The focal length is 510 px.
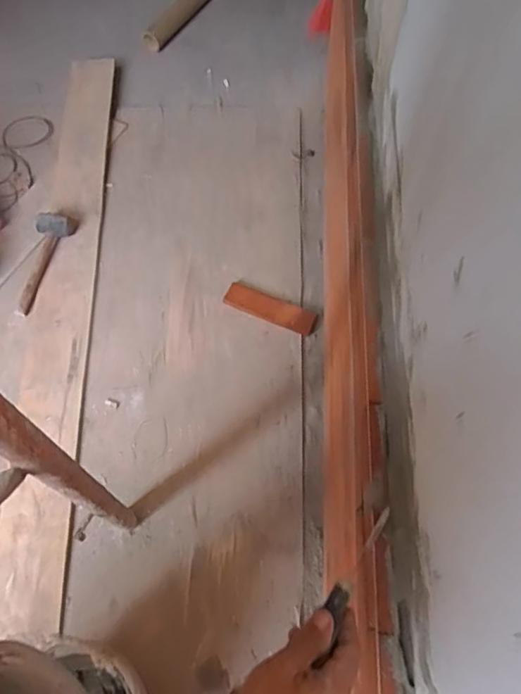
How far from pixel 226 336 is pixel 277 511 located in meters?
0.433

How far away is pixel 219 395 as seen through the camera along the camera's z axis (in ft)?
3.897

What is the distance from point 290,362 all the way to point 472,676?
2.880 ft

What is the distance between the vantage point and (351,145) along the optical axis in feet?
2.863

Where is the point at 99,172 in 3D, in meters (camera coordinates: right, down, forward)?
(-0.463, -0.501, 1.476)

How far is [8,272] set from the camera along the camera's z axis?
4.442ft

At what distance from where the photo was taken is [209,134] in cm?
162.8

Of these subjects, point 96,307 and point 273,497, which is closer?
point 273,497

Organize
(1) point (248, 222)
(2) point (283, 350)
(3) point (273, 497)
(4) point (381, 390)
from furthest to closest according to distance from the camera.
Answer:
(1) point (248, 222), (2) point (283, 350), (3) point (273, 497), (4) point (381, 390)

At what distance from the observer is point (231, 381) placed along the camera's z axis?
1.203m

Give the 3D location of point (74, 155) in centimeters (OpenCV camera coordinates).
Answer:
(-55.0, -56.9, 152.1)

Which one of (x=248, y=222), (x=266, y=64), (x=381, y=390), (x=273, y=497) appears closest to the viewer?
(x=381, y=390)

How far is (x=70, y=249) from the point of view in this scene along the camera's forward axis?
1378 mm

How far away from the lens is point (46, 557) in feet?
3.352

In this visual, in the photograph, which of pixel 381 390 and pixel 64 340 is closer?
pixel 381 390

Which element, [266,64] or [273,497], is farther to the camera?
[266,64]

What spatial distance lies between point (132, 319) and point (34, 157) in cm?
66.9

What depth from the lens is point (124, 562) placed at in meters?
1.043

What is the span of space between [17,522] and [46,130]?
1.179m

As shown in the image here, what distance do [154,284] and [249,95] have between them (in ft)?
2.687

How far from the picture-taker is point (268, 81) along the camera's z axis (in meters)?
1.746

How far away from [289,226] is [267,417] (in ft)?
1.818

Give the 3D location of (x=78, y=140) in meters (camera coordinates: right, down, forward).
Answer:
(-0.546, -0.620, 1.540)
